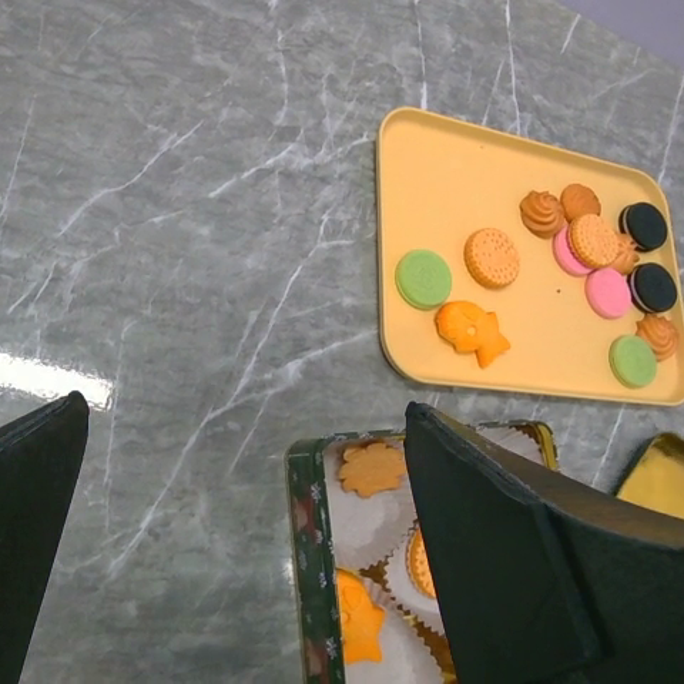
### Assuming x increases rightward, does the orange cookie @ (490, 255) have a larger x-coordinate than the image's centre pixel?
yes

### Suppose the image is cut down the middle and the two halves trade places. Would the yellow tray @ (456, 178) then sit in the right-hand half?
no

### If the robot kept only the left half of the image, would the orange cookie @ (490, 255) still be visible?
no

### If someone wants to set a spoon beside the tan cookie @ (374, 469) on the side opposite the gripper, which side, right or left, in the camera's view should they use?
right

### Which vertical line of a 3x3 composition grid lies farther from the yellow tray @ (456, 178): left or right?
left

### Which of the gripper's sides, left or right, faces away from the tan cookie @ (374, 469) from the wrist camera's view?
left

